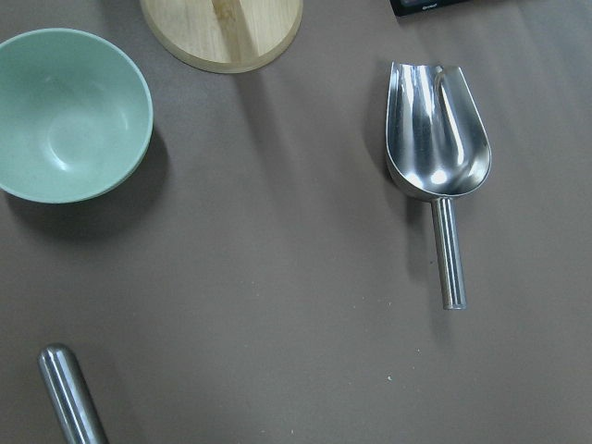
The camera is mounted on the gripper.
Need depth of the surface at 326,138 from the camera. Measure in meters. About 0.40m.
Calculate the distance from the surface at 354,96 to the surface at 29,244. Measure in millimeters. Somewhere around 316mm.
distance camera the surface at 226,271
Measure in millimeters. The depth is 374mm.
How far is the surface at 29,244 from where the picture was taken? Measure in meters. Estimated at 0.35m.
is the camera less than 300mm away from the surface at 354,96 No
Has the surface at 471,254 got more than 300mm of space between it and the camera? Yes
